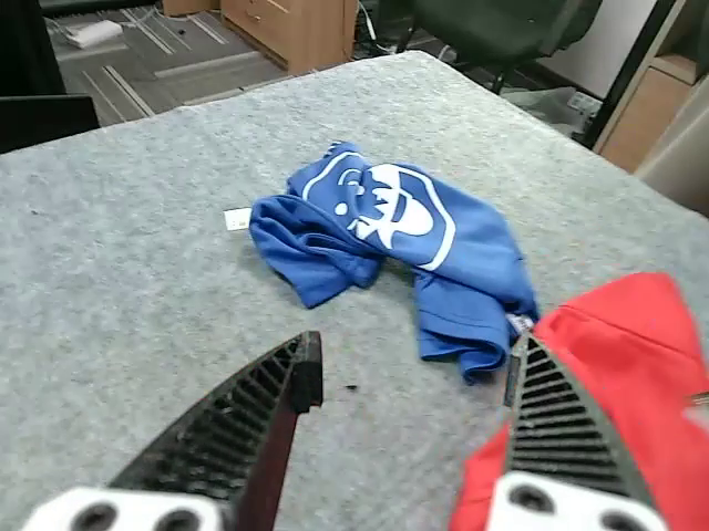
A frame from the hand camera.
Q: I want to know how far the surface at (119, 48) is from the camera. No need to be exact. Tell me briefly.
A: About 206 centimetres.
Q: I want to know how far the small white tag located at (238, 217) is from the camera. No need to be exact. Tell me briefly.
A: About 44 centimetres.
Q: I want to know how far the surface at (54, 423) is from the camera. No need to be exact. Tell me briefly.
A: About 32 centimetres.
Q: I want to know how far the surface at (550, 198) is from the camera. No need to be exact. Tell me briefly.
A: About 48 centimetres.
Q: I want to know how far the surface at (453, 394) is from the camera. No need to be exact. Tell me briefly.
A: About 33 centimetres.
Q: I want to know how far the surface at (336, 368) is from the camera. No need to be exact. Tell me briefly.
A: About 34 centimetres.
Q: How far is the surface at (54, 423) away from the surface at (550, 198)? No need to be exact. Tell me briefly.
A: 44 centimetres or so.
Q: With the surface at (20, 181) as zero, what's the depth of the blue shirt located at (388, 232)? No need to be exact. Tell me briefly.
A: About -9 centimetres.
